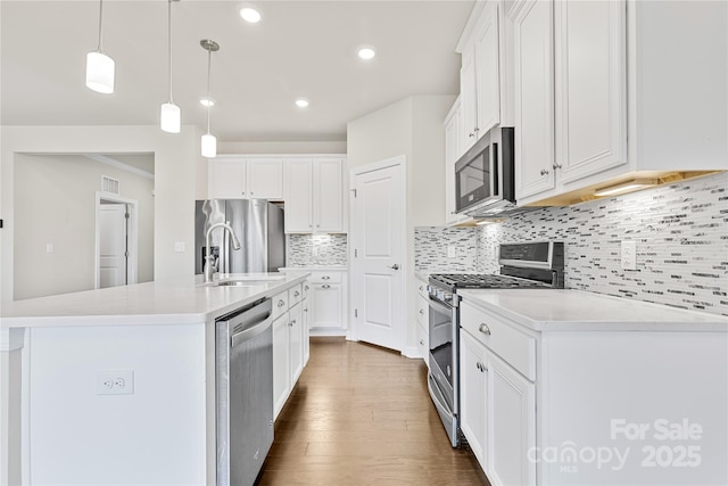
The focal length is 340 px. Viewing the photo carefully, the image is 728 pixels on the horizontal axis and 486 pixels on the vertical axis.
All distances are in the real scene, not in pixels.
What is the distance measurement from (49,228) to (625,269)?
6.47 m

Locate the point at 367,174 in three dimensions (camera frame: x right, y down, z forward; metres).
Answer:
(0.05, -0.80, 4.01)

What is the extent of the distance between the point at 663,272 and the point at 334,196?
369 centimetres

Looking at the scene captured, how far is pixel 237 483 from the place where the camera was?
1.29m

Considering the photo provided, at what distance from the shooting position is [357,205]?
4.10 metres

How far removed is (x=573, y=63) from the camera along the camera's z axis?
1.30 meters

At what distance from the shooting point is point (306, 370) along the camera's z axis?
311 centimetres

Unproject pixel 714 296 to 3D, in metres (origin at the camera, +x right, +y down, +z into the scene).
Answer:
(1.10, 0.17, 1.08)

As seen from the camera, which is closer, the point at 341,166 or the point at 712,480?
the point at 712,480

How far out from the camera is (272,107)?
3854 millimetres

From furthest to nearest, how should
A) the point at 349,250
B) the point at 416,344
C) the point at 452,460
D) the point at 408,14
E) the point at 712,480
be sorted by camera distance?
the point at 349,250
the point at 416,344
the point at 408,14
the point at 452,460
the point at 712,480

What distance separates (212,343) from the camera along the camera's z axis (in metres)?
1.18

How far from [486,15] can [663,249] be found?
1.65m

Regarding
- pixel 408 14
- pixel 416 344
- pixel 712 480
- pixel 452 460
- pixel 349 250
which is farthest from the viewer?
pixel 349 250

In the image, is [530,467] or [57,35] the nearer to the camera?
[530,467]

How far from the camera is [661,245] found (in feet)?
4.18

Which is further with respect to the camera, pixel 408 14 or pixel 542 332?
pixel 408 14

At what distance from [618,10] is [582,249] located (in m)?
1.07

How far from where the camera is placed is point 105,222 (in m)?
6.34

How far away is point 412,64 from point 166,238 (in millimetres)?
3557

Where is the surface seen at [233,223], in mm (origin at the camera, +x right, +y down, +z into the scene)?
(-1556, -231, 4113)

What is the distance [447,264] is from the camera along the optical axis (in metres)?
3.52

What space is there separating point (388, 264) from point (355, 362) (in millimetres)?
1069
